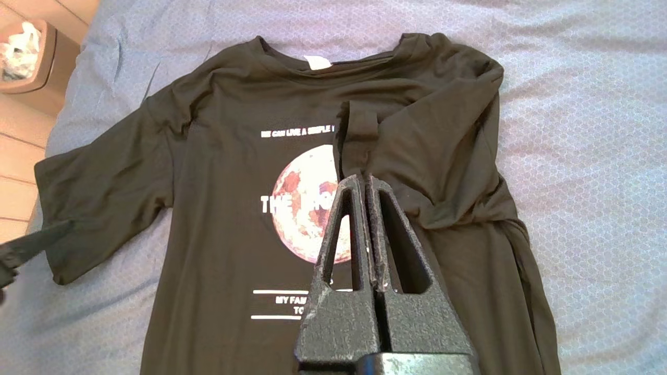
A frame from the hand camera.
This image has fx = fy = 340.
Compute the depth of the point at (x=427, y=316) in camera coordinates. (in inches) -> 3.0 inches.
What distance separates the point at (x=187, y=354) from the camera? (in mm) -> It's roughly 369 millimeters from the lens.
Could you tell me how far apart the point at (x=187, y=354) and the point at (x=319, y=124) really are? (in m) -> 0.301 meters
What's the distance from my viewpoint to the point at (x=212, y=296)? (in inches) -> Depth: 14.9 inches.
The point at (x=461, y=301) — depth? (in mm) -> Depth: 328 millimeters.
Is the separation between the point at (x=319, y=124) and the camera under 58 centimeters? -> yes
